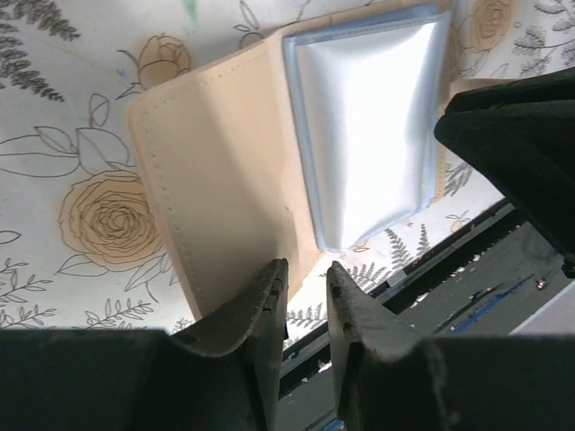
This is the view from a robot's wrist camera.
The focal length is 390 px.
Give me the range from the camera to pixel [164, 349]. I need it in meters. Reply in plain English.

From the lens, pixel [164, 349] is about 0.037 meters away.

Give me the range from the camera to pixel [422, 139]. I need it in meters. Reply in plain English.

From the lens, pixel [422, 139] is about 0.177 meters away.

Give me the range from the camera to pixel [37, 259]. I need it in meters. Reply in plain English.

From the lens, pixel [37, 259] is about 0.138 meters away.

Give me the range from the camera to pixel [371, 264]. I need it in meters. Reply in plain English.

From the lens, pixel [371, 264] is about 0.215 meters away.

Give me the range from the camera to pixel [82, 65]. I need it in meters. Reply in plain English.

From the lens, pixel [82, 65] is about 0.120 meters away.

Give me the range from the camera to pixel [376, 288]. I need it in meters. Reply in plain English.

From the lens, pixel [376, 288] is about 0.234 meters away.

